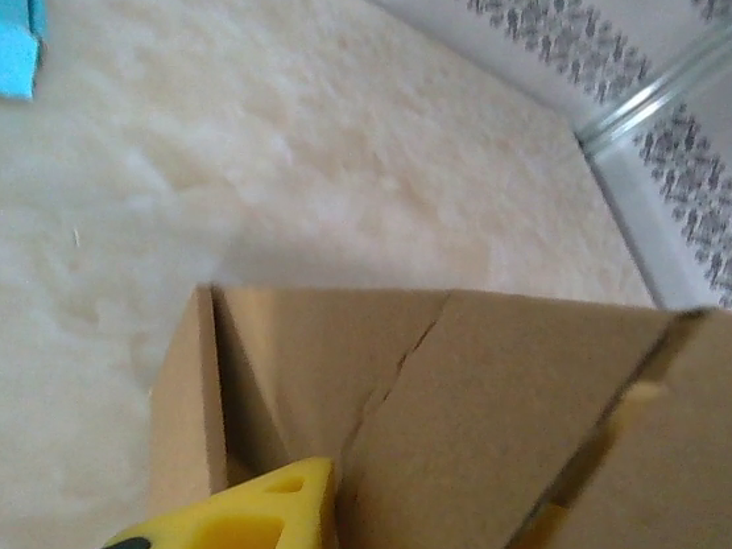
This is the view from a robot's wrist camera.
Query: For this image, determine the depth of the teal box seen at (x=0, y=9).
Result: 18.2 cm
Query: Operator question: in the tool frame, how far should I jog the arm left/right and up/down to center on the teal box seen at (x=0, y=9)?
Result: left: 13.3 cm, up: 8.4 cm
